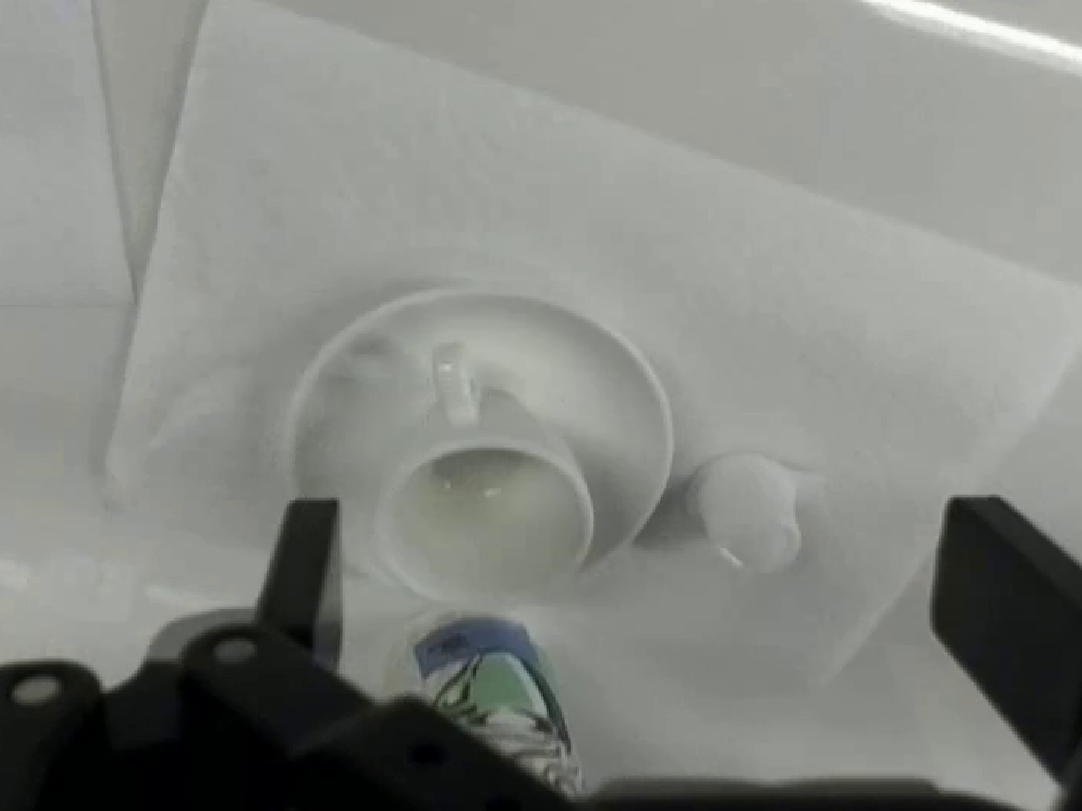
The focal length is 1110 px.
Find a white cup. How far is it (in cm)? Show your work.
Position in the image: (479, 491)
Endpoints: (389, 444), (590, 542)
Size in the image = √((590 - 389)² + (542 - 444)²) = 224 px
True size ≈ 7.5 cm
Distance from the camera = focal length × true size / size in the image = 1110 × 7.5 / 224 = 37.2 cm
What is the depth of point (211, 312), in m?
0.342
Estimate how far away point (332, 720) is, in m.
0.098
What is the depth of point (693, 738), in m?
0.444
